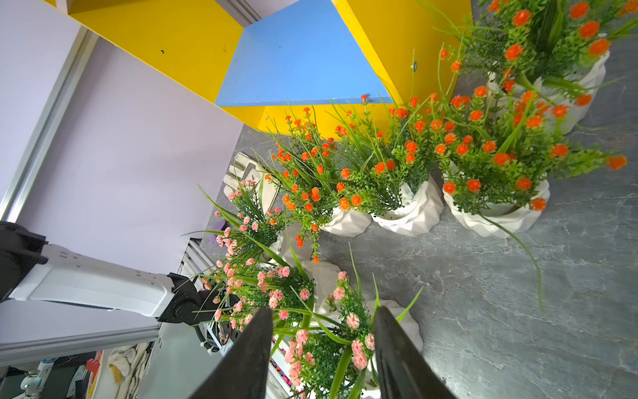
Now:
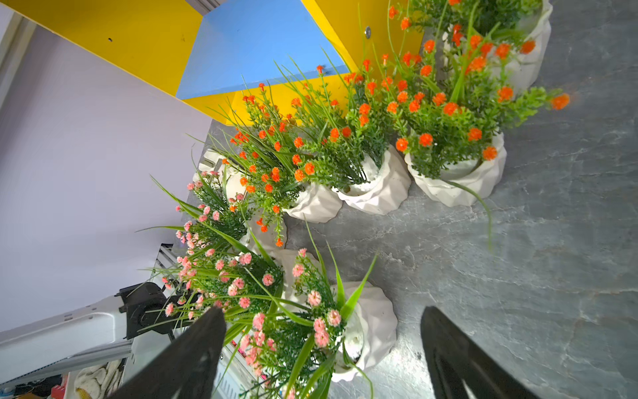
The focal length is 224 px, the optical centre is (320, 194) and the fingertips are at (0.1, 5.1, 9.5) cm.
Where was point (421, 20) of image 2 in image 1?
[472, 62]
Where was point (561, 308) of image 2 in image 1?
[598, 354]
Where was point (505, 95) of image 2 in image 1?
[559, 152]
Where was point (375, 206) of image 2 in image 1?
[408, 231]
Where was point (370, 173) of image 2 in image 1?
[404, 197]
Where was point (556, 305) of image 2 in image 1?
[594, 350]
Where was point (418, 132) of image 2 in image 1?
[462, 173]
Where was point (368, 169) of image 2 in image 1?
[403, 193]
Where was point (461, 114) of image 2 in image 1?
[511, 165]
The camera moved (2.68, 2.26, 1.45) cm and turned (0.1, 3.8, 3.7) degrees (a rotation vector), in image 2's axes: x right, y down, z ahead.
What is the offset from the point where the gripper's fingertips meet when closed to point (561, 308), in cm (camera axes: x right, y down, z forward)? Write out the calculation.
Match in image 1: (598, 354)
Lens distortion: small, but non-square pixels can throw off triangulation
Depth ~ 20.4 cm
Right of the camera ~ 22.0 cm
Down from the camera ~ 9.8 cm
Offset = (right, down, depth) - fingertips = (22.0, 9.8, 20.4) - (0.1, 5.1, 9.5) = (21.9, 4.7, 10.9) cm
Would the fingertips close on that exact spot? no
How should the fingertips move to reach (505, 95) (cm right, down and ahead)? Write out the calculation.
Match in image 1: (559, 152)
Lens distortion: small
Without the rotation = (559, 152) rotated by (-0.1, -3.8, -3.7) degrees = (526, 141)
Shift in y = 141 - 95 = 46 px
Pixels from centre = 141 - 194 = -53 px
Depth = (focal length * move down - pixels from centre * move ahead) / shift = (224 * 2.26 - (-53) * 1.45) / 46 = (506.24 - (-76.85)) / 46 = 583.09 / 46 = 12.7 cm
Right of the camera ~ 10.5 cm
Down from the camera ~ -5.2 cm
Offset = (right, down, depth) - fingertips = (10.5, -5.2, 12.7) - (0.1, 5.1, 9.5) = (10.4, -10.3, 3.2) cm
Would the fingertips close on that exact spot? no
